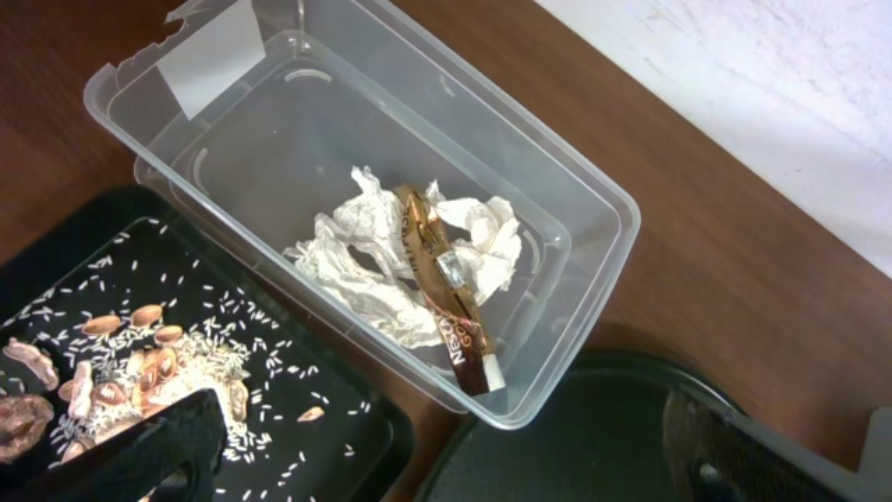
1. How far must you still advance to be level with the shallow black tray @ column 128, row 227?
231 mm
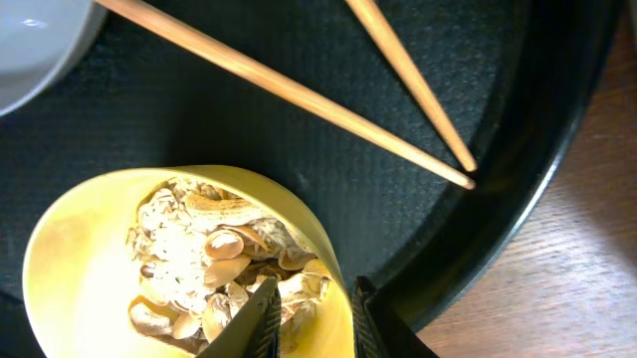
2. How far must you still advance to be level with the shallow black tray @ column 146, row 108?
68 mm
